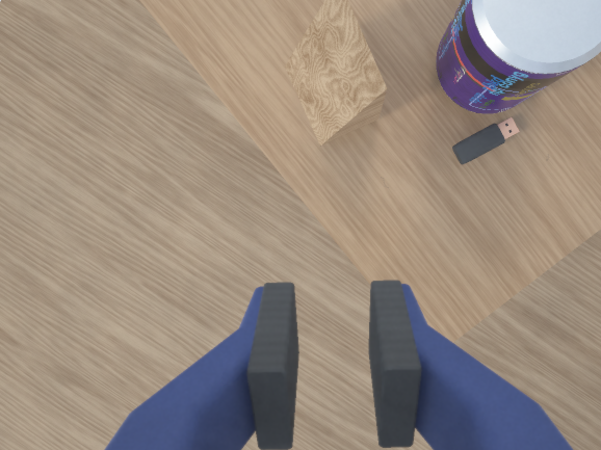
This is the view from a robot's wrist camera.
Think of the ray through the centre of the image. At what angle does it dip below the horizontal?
83°
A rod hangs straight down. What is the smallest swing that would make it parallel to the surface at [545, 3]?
90°
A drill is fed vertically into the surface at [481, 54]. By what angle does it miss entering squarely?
90°
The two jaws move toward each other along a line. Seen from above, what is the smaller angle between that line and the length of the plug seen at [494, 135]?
27°
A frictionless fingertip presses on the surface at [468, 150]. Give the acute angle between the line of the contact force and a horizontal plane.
89°
